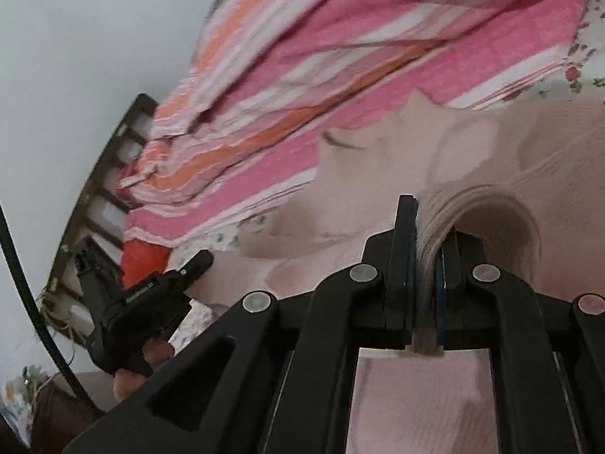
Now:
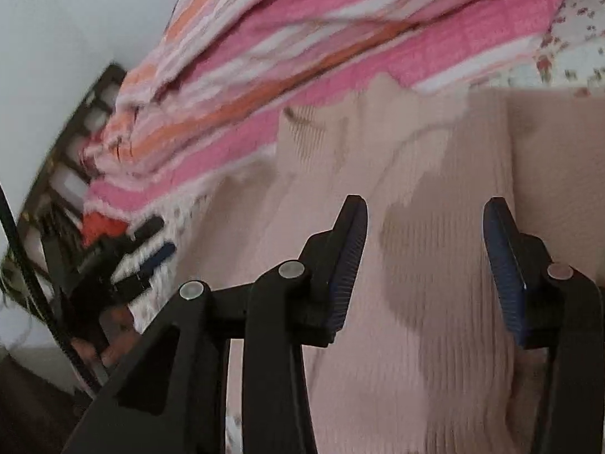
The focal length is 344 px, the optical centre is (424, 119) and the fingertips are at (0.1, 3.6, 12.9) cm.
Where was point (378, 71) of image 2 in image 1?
[412, 90]
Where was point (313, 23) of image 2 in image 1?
[342, 48]
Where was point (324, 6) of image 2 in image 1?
[352, 31]
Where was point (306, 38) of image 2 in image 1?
[336, 62]
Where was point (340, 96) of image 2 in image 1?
[376, 117]
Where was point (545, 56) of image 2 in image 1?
[573, 64]
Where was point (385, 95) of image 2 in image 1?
[421, 113]
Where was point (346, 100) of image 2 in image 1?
[383, 121]
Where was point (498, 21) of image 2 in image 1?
[524, 32]
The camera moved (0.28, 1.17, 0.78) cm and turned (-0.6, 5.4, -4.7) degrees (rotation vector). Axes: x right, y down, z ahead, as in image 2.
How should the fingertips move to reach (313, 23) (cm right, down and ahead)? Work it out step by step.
In image 1: (342, 48)
Lens distortion: too large to triangulate
Estimated depth: about 31.7 cm
Right of the camera: about -11.0 cm
Down from the camera: about -9.4 cm
Offset = (right, down, depth) - fingertips = (-11.0, -9.4, 31.7) - (0.1, 3.6, 12.9) = (-11.1, -13.0, 18.8) cm
Between the fingers? no
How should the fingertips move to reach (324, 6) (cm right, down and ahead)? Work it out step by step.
In image 1: (352, 31)
Lens distortion: too large to triangulate
Estimated depth: about 29.9 cm
Right of the camera: about -9.4 cm
Down from the camera: about -10.5 cm
Offset = (right, down, depth) - fingertips = (-9.4, -10.5, 29.9) - (0.1, 3.6, 12.9) = (-9.5, -14.1, 17.0) cm
Between the fingers? no
